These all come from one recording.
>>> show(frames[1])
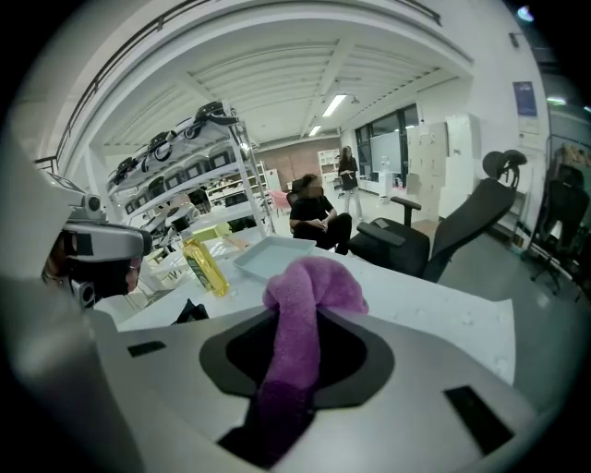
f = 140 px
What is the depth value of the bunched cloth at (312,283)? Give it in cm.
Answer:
10.1 cm
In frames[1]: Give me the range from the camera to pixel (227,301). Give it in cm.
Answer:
28.8 cm
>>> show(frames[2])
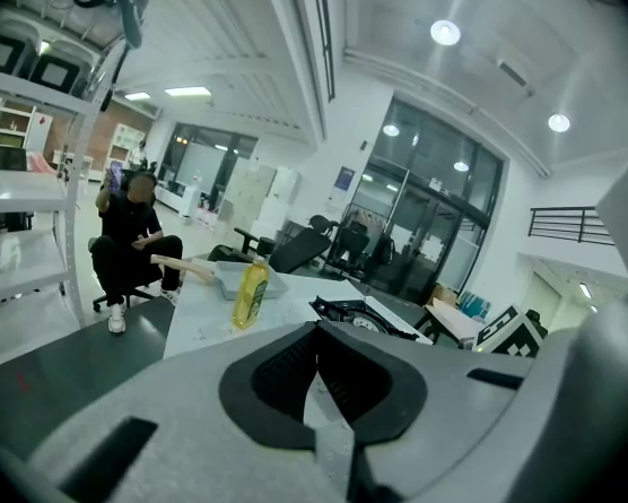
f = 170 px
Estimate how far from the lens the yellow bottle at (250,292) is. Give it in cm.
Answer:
32.0 cm
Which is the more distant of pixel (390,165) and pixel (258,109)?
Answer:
Pixel (390,165)
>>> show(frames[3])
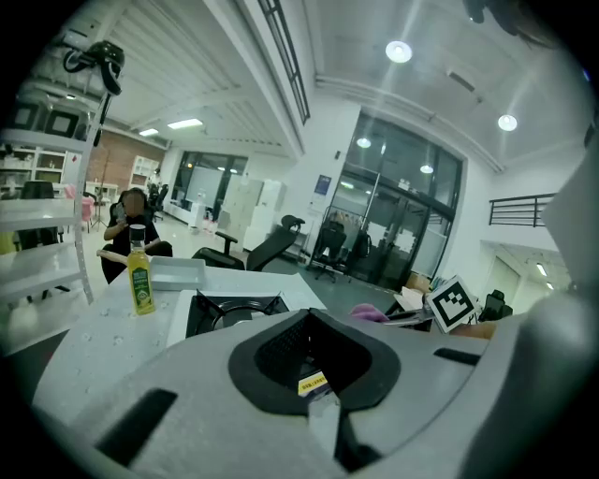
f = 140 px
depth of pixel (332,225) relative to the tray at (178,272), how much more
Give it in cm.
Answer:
224.7 cm
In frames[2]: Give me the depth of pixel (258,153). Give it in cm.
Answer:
332.0 cm
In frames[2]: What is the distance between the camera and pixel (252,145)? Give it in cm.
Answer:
362.3 cm
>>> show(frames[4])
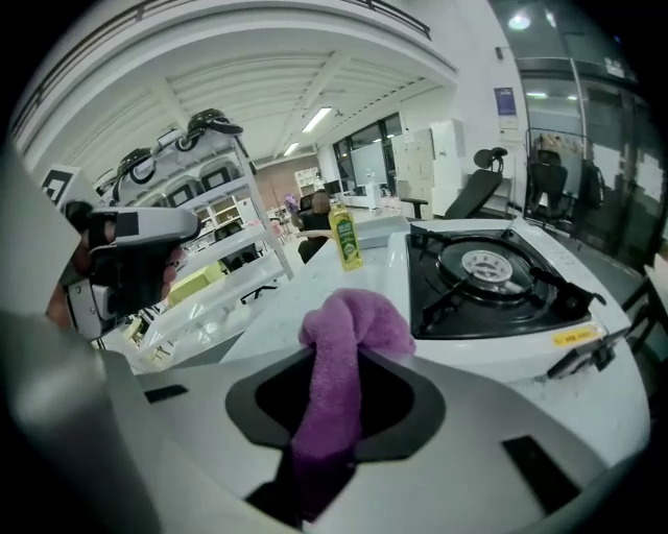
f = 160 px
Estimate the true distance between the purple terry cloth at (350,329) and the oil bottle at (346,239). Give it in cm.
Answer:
27.0 cm
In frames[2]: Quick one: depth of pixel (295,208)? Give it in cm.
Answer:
341.5 cm
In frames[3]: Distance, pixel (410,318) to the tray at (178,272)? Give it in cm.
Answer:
66.1 cm
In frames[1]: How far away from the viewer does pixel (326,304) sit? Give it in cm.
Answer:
10.1 cm
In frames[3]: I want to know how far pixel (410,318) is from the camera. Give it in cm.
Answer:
20.6 cm
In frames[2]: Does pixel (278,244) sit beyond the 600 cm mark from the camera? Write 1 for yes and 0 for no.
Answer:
0
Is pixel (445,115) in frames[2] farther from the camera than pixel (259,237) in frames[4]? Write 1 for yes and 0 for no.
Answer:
1
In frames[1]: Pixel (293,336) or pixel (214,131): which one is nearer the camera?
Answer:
Pixel (293,336)
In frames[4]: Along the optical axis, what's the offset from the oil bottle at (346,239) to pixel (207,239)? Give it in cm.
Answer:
434.9 cm
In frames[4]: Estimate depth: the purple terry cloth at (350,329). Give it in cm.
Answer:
9.4 cm
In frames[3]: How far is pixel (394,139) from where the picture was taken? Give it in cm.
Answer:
306.4 cm
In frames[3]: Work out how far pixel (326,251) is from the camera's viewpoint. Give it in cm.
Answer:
271.3 cm
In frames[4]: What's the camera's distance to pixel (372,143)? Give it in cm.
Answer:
383.0 cm
